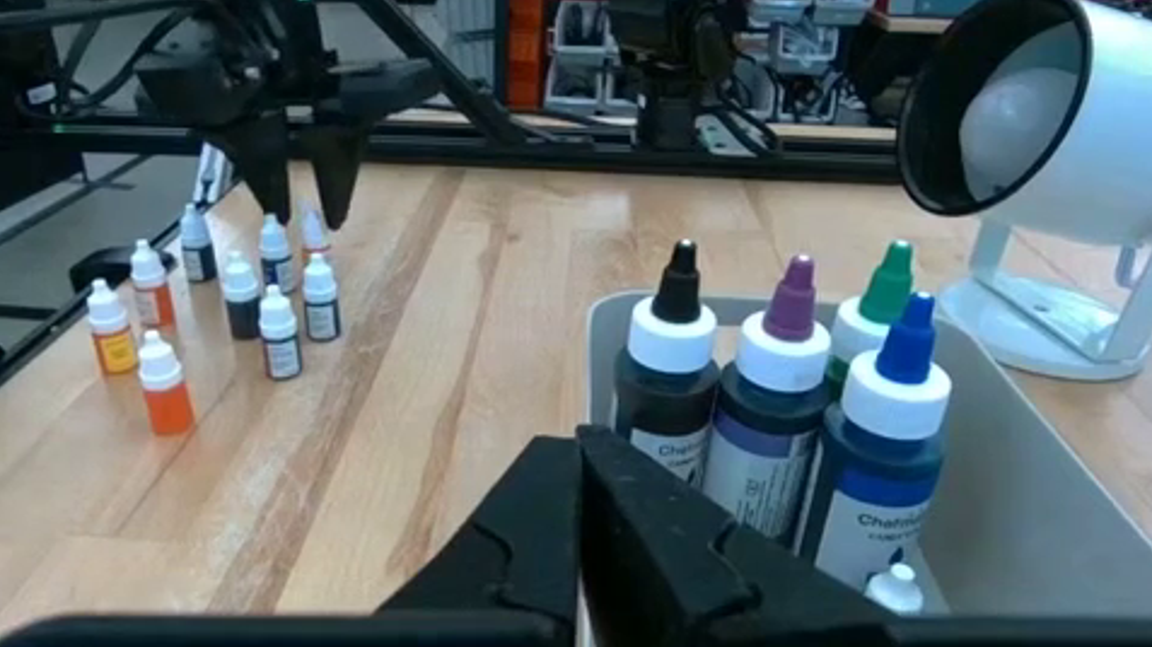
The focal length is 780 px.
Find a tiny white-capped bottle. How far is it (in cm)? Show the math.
Location: (320, 290)
Edge pixels: (316, 254), (325, 340)
Apparent span = sqrt((325 - 316)**2 + (340 - 254)**2) = 86 px
Real span ~ 4.7 cm
Distance from the camera = focal length * real span / apparent span = 780 * 4.7 / 86 = 42.6 cm
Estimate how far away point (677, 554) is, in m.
0.068
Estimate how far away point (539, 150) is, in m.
0.682
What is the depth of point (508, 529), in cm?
7.3
